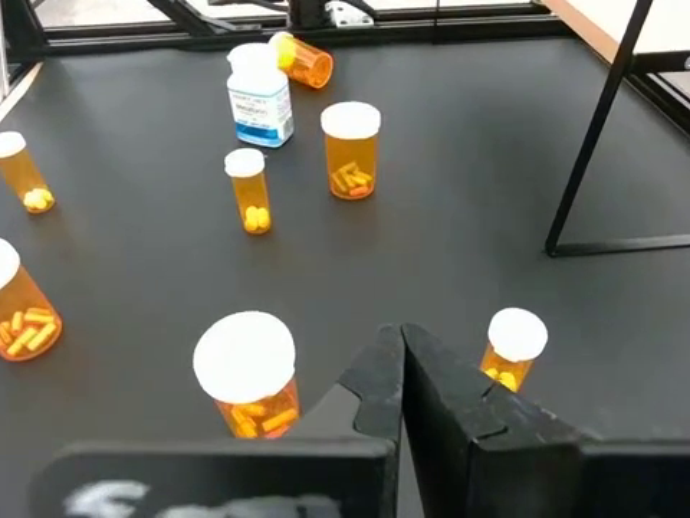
Image question: is the cap at (243, 351) up or down from the white bottle? down
Does a forward move of 6.8 in take the gripper's fingertips past the cap at (243, 351)? Return a boolean. true
Hey, can you tell me whether the cap at (243, 351) is to the left of the gripper? Return a boolean. true
With the gripper not moving, is it right or left that the white bottle must go in the image to align with it? right
In comparison to the white bottle, how is the cap at (243, 351) placed relative to the camera: closer or farther? closer
